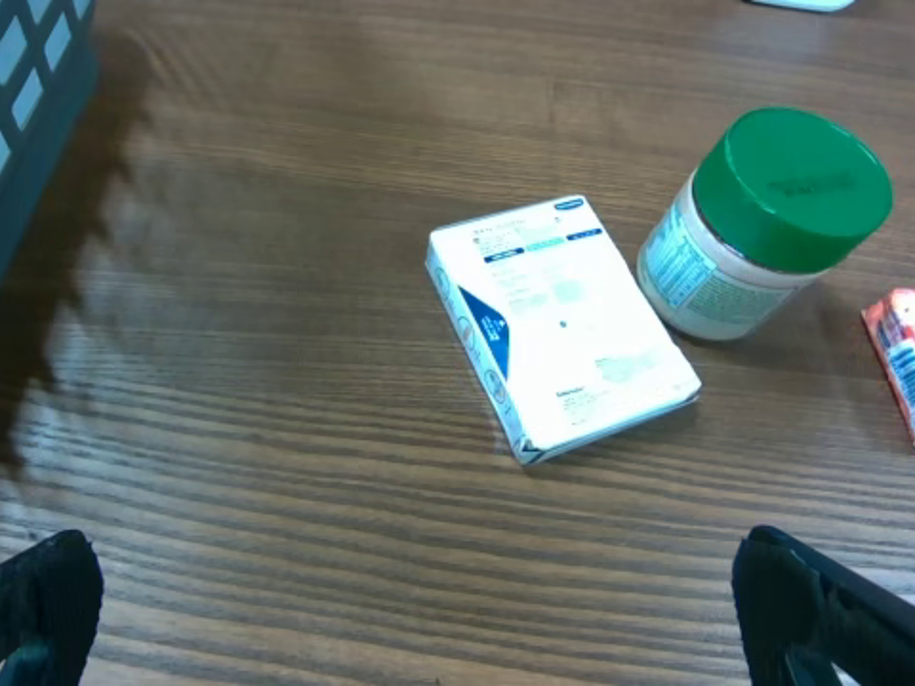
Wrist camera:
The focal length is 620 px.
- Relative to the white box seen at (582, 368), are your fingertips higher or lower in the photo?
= lower
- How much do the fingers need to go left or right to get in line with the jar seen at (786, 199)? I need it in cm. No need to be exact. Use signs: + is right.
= 13
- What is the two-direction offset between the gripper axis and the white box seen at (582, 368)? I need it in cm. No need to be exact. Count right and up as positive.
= [7, -5]
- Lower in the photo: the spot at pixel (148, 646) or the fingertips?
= the spot at pixel (148, 646)
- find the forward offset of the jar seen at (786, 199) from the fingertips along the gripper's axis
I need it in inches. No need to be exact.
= 6
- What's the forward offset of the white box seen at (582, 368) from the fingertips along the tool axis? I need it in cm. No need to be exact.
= 15
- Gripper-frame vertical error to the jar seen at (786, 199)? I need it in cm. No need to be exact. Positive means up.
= 2
